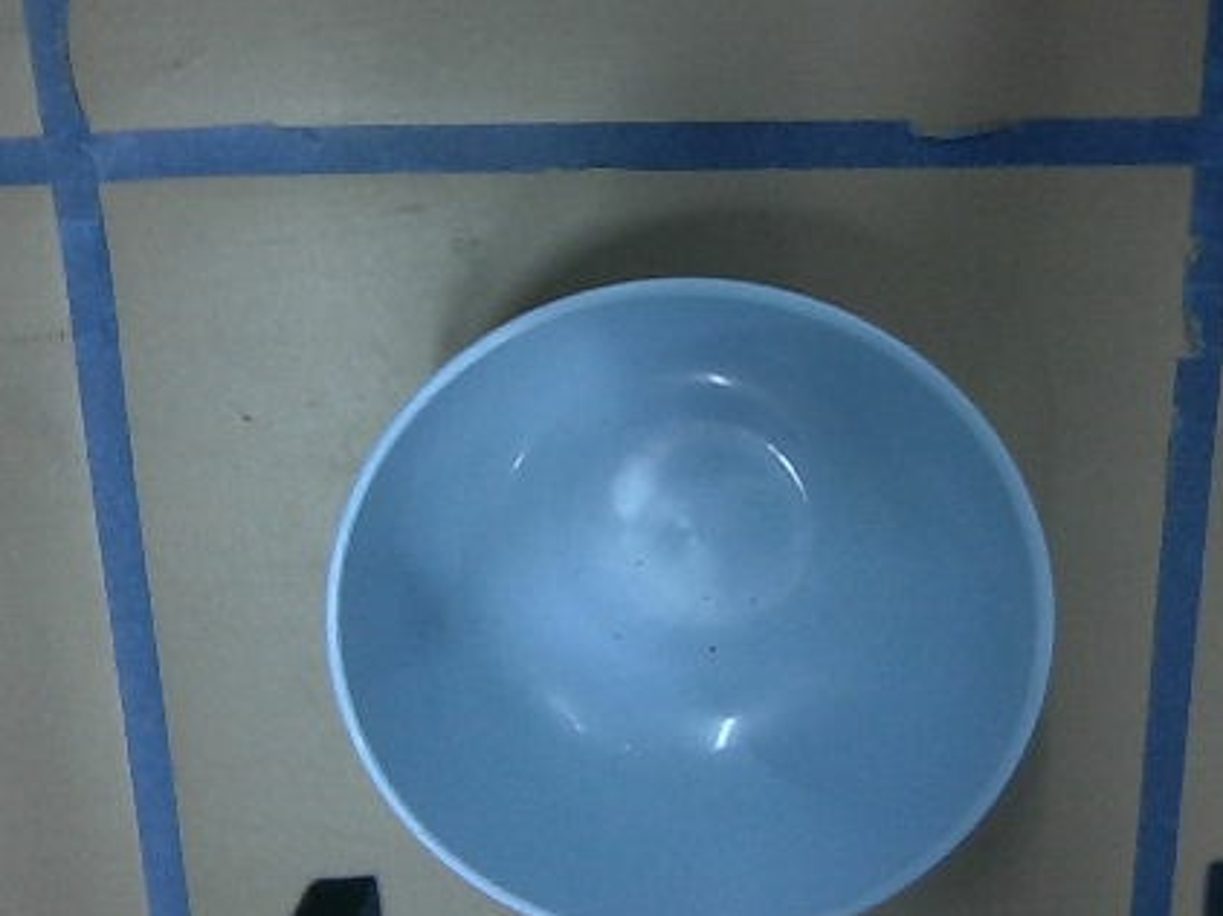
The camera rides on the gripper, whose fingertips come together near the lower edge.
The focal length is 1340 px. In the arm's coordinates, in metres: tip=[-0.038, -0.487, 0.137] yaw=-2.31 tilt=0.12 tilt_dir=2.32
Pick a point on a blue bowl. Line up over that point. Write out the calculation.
Blue bowl: at (688, 607)
Spot straight below the gripper: (745, 527)
Gap right in the image ~ -0.013 m
Gap up in the image ~ -0.019 m
Image right, in the arm's axes = (cos(yaw), sin(yaw)) = (cos(-2.31), sin(-2.31)) = (-0.674, -0.739)
Image up, in the arm's axes = (-sin(yaw), cos(yaw)) = (0.739, -0.674)
Move = gap right * image right + gap up * image up = -0.013 * (-0.674, -0.739) + (-0.019) * (0.739, -0.674) = (-0.005, 0.022) m
Goal = tip + move = (-0.038, -0.487) + (-0.005, 0.022) = (-0.043, -0.465) m
Distance to move = sqrt((-0.005)**2 + 0.022**2) = 0.023 m
Lined up before moving (within 0.02 m)? 0.023 >= 0.02, so no
